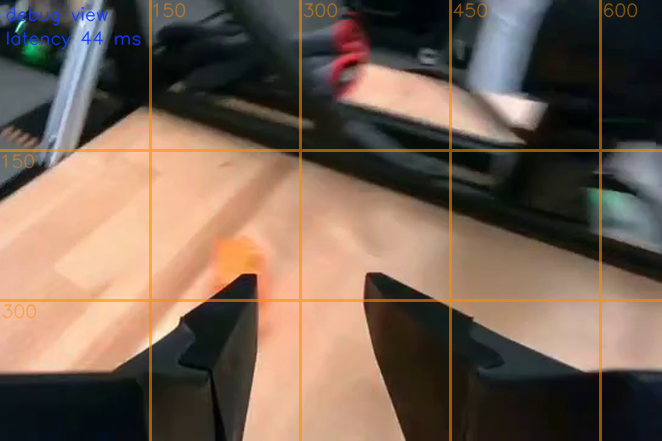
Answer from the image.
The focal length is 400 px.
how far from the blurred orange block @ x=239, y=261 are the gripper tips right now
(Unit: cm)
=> 13.1cm
